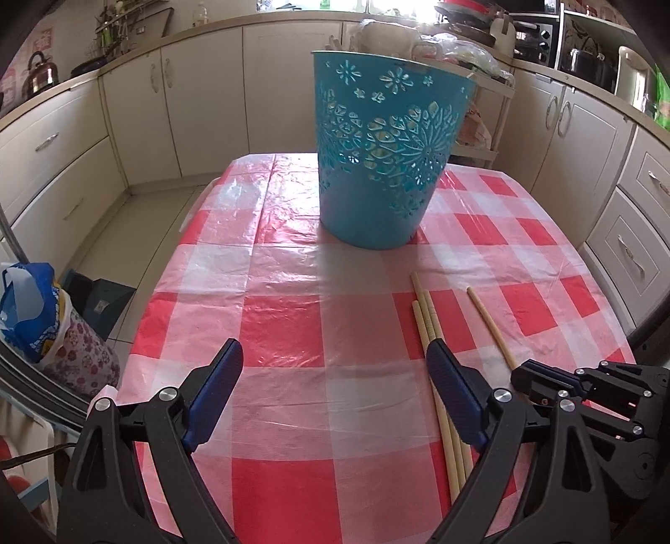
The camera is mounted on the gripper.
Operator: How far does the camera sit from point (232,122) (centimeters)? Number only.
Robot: 88.3
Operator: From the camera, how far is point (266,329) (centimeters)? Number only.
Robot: 16.5
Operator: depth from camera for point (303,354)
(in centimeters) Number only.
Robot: 15.5
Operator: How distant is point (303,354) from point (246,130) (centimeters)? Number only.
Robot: 105.9
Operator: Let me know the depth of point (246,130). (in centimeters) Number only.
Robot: 92.2
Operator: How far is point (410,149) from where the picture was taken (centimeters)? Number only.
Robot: 15.0
